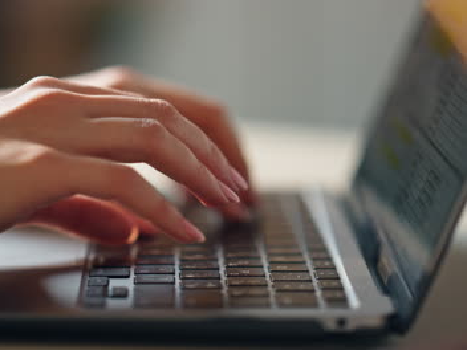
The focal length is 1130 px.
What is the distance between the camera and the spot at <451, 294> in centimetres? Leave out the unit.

50

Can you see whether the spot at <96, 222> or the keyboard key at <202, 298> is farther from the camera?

spot at <96, 222>

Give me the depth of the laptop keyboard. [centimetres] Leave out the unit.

49

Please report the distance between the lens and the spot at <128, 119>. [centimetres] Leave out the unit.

47

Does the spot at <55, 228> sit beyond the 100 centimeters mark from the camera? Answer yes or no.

no

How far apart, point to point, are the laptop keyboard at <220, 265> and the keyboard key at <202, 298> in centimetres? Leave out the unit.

5

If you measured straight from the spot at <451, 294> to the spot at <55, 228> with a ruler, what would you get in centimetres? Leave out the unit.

18

